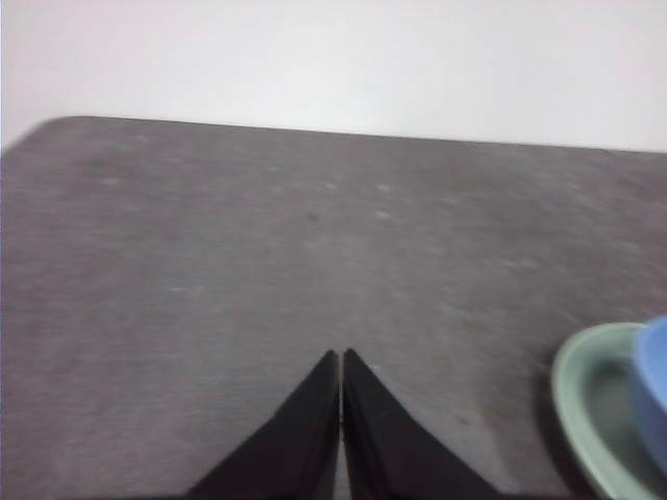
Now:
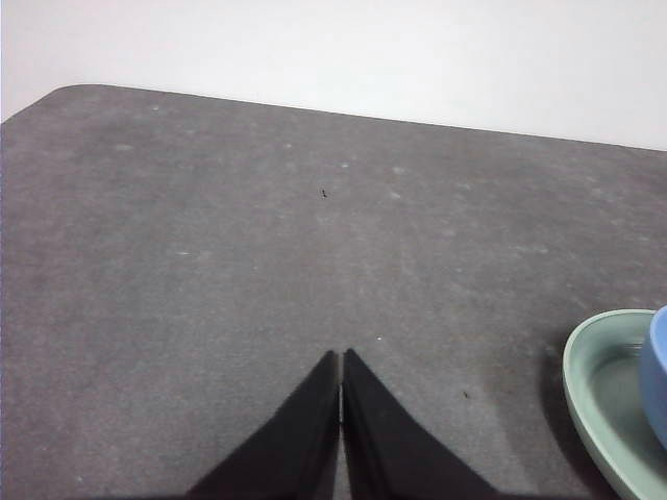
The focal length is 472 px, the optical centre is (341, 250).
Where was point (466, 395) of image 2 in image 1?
[462, 421]
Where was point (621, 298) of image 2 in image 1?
[609, 309]
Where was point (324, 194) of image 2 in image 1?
[312, 217]
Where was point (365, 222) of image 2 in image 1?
[354, 245]
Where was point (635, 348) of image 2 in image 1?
[625, 362]
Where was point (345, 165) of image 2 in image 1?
[331, 185]
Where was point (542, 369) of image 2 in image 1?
[535, 388]
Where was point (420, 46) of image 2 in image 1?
[400, 63]
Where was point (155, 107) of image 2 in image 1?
[140, 136]
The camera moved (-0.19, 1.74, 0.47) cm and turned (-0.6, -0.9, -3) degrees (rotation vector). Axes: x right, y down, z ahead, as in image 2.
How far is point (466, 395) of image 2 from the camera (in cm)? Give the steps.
Same point in image 1: (462, 421)
Lens distortion: small
Without the rotation = (462, 421) rotated by (0.6, 0.9, 3) degrees = (460, 422)
Disparity in y = 422 − 395 = 27 px
Pixels from centre = 422 − 250 = 172 px
Depth = (focal length × move down − pixels from centre × move ahead) / disparity = (472 × 1.74 − 172 × 0.47) / 27 = (821.28 − 80.84) / 27 = 740.44 / 27 = 27.4 cm
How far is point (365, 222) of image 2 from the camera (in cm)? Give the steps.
Same point in image 1: (354, 245)
Lens distortion: small
Without the rotation = (354, 245) rotated by (0.6, 0.9, 3) degrees = (362, 241)
Disparity in y = 241 − 222 = 19 px
Pixels from centre = 241 − 250 = -9 px
Depth = (focal length × move down − pixels from centre × move ahead) / disparity = (472 × 1.74 − (-9) × 0.47) / 19 = (821.28 − (-4.23)) / 19 = 825.51 / 19 = 43.4 cm
